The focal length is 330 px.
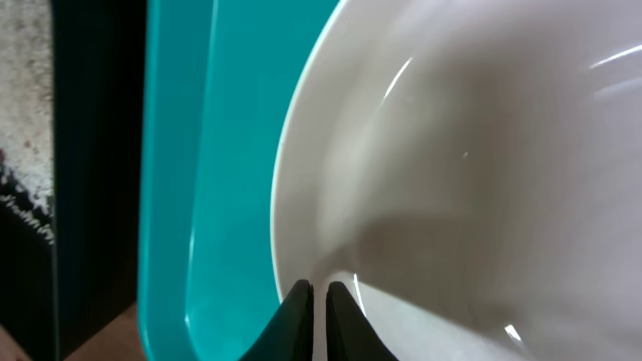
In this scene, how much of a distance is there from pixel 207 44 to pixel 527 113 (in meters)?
0.106

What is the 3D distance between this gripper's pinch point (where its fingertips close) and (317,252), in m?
0.017

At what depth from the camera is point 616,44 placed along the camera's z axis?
71mm

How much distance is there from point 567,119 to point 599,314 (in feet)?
0.164

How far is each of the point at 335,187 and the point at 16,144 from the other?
0.219 metres

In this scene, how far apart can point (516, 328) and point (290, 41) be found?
10.9 cm

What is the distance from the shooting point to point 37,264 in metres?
0.208

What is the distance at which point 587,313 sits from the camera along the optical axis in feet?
0.272

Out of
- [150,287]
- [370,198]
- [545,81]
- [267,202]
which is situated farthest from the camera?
[150,287]

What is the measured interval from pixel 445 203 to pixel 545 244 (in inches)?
1.04

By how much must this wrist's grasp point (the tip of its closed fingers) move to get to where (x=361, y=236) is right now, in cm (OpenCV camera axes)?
(1.4, -1.7, 1.0)

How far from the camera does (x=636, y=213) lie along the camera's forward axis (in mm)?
75

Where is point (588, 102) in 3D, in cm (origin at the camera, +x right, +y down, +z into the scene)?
(6.3, -1.8, 7.5)

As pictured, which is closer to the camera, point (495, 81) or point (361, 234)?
point (495, 81)

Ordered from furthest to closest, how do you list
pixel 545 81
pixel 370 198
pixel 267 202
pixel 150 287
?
pixel 150 287 > pixel 267 202 > pixel 370 198 > pixel 545 81

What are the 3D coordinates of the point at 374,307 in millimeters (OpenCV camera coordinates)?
(19, 42, 108)

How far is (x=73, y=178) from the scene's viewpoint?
0.396ft

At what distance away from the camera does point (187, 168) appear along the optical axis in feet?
0.441

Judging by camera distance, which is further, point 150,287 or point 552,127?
point 150,287

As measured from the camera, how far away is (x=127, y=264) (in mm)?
157

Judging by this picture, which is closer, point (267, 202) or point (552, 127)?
point (552, 127)

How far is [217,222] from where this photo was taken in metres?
0.136

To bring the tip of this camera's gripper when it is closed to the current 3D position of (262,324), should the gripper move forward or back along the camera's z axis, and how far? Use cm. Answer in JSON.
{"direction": "forward", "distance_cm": 4.2}

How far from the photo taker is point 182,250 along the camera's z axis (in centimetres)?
14.7

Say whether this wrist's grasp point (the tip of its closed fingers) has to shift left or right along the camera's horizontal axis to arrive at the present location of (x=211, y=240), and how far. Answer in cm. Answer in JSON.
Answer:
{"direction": "left", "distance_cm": 4.6}

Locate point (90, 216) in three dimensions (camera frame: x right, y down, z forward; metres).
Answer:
(-0.093, 0.015, 0.131)
